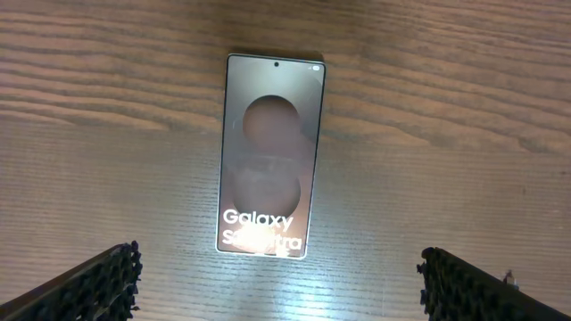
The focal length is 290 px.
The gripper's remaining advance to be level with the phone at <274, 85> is 15.3 centimetres.
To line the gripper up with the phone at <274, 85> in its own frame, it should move 1.0 centimetres to the left and 2.7 centimetres up.
